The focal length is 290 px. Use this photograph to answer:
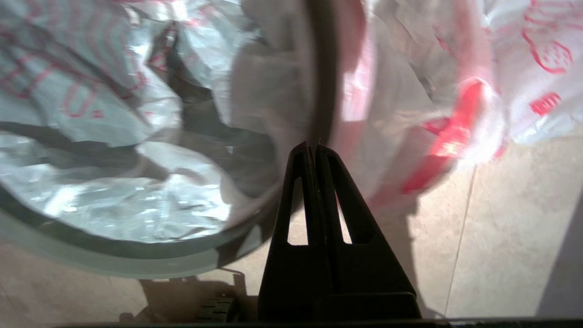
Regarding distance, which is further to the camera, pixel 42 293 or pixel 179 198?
pixel 42 293

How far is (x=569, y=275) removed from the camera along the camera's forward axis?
55.2 cm

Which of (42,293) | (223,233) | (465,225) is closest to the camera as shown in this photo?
(223,233)

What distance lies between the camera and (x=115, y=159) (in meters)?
0.200

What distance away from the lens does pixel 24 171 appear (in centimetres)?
18.5

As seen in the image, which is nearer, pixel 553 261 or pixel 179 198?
pixel 179 198

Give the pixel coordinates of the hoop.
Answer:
[114, 254]

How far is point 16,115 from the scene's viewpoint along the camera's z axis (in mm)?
189

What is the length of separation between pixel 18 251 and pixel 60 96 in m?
0.623

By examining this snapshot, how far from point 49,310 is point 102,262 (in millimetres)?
711

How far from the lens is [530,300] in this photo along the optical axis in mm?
582

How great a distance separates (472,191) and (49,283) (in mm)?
871

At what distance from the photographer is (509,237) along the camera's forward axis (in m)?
0.526

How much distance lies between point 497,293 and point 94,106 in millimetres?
722

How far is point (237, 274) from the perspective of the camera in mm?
574

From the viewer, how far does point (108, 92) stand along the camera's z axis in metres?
0.214

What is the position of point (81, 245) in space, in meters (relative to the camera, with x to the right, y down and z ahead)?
(-0.130, 0.050, 0.181)

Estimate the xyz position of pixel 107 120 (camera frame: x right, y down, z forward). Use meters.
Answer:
(-0.131, -0.032, 0.208)
